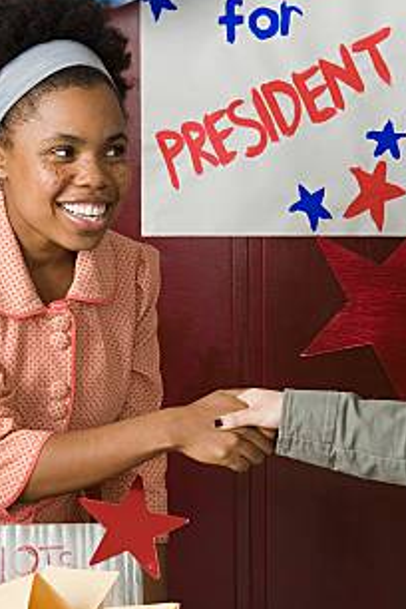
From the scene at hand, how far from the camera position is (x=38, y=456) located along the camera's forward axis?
81.2 inches

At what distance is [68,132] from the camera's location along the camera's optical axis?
2.25 m

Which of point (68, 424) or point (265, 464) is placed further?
point (265, 464)

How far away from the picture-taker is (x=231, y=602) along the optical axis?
3.54 m

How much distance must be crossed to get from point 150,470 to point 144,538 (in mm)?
384

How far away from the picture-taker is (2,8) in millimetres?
2367

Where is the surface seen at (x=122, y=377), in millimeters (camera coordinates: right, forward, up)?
(-130, 2340, -117)

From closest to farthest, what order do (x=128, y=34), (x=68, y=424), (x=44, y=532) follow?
(x=44, y=532) → (x=68, y=424) → (x=128, y=34)

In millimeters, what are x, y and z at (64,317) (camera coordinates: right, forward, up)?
(-213, 2241, -20)

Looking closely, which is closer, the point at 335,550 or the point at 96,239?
the point at 96,239

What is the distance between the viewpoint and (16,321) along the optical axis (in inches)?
87.2

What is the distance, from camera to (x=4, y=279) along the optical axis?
2221mm

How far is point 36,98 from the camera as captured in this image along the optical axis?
2264 millimetres

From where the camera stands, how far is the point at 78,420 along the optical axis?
7.44 feet

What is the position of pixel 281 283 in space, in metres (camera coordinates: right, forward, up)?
(0.19, 3.49, 0.05)

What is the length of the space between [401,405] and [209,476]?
1349 mm

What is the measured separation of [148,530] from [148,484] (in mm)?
376

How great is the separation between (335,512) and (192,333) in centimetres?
56

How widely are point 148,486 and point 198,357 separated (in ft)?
4.13

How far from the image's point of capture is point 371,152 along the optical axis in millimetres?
3450

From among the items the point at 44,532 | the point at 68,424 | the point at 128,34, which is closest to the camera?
the point at 44,532

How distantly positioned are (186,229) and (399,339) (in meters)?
0.68

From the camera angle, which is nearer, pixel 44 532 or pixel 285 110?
pixel 44 532
